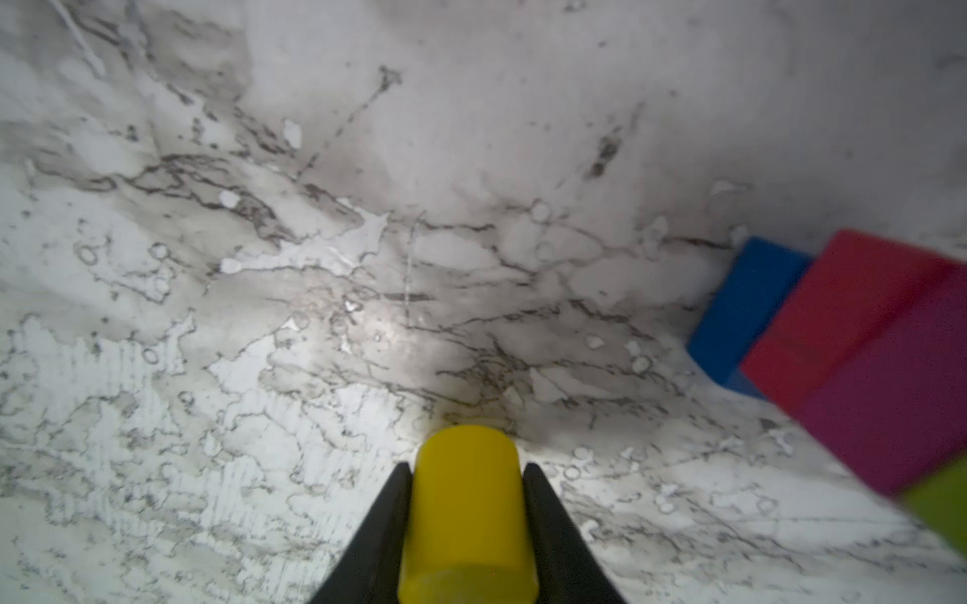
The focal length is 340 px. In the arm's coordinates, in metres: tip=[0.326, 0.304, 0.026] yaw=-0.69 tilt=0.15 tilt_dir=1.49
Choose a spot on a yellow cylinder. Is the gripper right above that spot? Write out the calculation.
Yellow cylinder: pixel (466, 522)
Going straight down, the gripper lands at: (466, 483)
Error right in the image: about 0.001 m
Error up in the image: about 0.010 m (as if seen from straight overhead; perspective puts the point's pixel below the landing spot)
Image right, in the arm's axes = (cos(yaw), sin(yaw)) = (cos(-0.69), sin(-0.69)) = (0.771, -0.637)
Image up, in the arm's axes = (-sin(yaw), cos(yaw)) = (0.637, 0.771)
Move = error right * image right + error up * image up = 0.001 * (0.771, -0.637) + 0.010 * (0.637, 0.771) = (0.007, 0.007) m
New position = tip + move = (0.326, 0.304) + (0.007, 0.007) = (0.333, 0.311) m
Distance to move = sqrt(0.007^2 + 0.007^2) = 0.010 m
Lined up (within 0.02 m)? 0.010 < 0.02, so yes
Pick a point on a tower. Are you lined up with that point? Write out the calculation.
Tower: pixel (857, 335)
Going straight down, the gripper lands at: (466, 483)
Error right in the image: about 0.063 m
Error up in the image: about 0.056 m
Image right, in the arm's axes = (cos(yaw), sin(yaw)) = (cos(-0.69), sin(-0.69)) = (0.771, -0.637)
Image up, in the arm's axes = (-sin(yaw), cos(yaw)) = (0.637, 0.771)
Move = error right * image right + error up * image up = 0.063 * (0.771, -0.637) + 0.056 * (0.637, 0.771) = (0.084, 0.003) m
New position = tip + move = (0.326, 0.304) + (0.084, 0.003) = (0.410, 0.307) m
Distance to move = sqrt(0.084^2 + 0.003^2) = 0.084 m
Lined up (within 0.02 m)? 0.084 >= 0.02, so no
